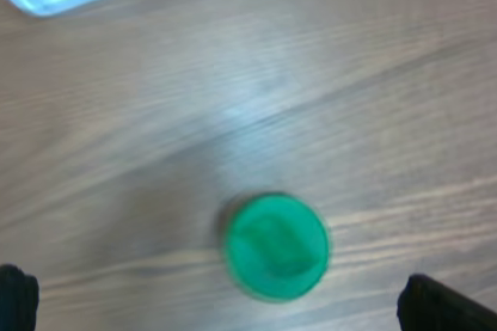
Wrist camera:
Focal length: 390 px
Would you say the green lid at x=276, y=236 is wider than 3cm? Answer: yes
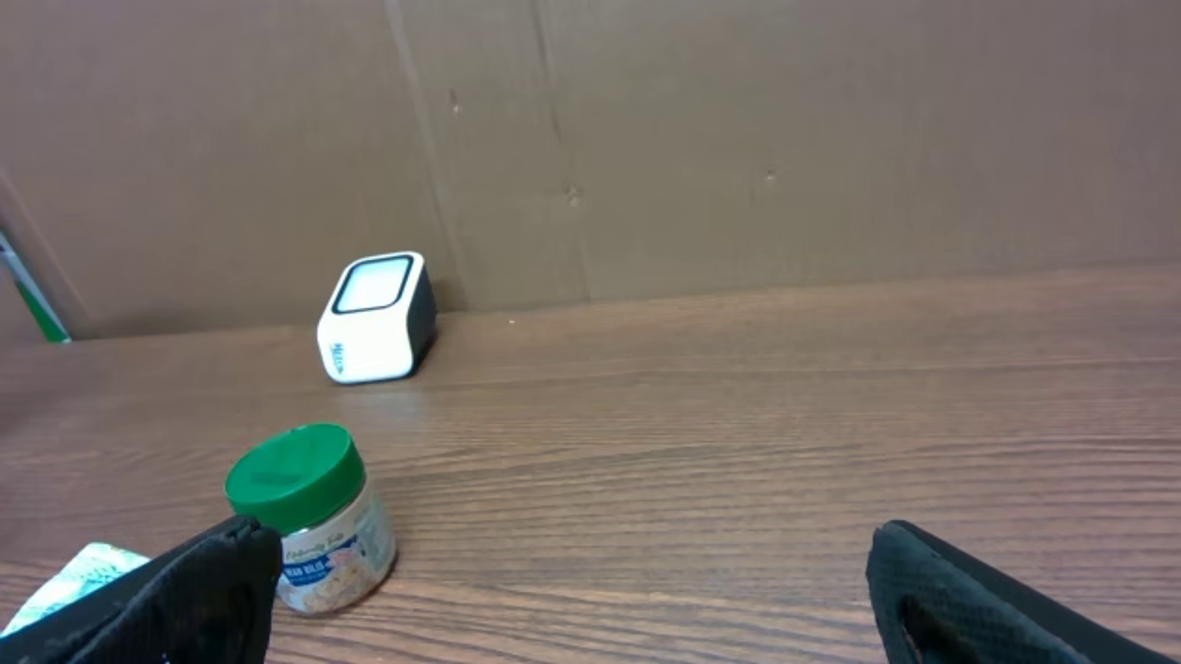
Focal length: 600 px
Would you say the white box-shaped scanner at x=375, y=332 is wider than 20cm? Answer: no
